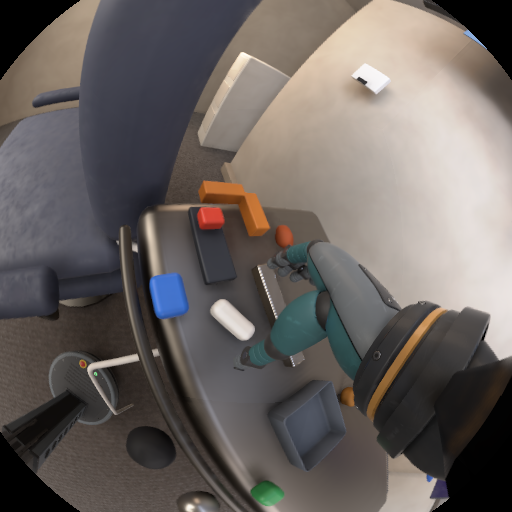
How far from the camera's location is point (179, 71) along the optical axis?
0.429 feet

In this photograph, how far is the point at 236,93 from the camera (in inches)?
58.09

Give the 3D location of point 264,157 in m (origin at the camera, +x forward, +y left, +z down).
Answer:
(1.540, -0.077, -0.896)

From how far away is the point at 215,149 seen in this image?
217.9 cm

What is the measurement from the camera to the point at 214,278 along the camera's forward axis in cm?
25.4

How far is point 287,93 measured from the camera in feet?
3.874

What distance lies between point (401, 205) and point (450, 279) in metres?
0.466

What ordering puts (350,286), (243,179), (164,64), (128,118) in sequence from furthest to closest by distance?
1. (243,179)
2. (128,118)
3. (164,64)
4. (350,286)

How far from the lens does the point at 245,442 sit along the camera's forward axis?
181 mm

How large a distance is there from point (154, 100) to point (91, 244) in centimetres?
43.5

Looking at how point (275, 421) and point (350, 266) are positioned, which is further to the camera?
point (275, 421)

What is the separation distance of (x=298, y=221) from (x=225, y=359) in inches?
14.09

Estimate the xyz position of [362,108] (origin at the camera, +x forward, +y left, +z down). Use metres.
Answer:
(0.763, -0.656, -0.908)

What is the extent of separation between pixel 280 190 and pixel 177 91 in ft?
4.457

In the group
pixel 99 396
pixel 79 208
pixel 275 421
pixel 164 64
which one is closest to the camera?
pixel 164 64

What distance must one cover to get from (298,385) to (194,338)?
20.2 cm

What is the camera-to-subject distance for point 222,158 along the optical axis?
85.29 inches

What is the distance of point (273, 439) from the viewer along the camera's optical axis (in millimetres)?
201

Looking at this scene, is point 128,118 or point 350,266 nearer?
point 350,266

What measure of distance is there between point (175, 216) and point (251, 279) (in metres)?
0.167

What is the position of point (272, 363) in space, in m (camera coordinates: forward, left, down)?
(0.267, -0.027, 0.173)

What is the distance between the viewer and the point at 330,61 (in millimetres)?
779

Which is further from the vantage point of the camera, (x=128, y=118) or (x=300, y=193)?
(x=300, y=193)
